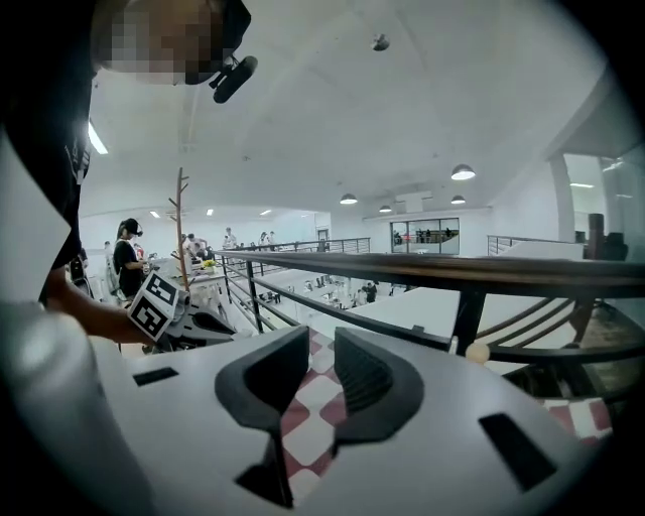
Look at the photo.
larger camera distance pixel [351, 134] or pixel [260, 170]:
Pixel [260, 170].
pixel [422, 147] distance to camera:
9.9 ft.
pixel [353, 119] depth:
8.3 ft.
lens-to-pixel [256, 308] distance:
4.2 ft.
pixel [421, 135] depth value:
8.6 ft.
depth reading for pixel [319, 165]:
13.6 ft.
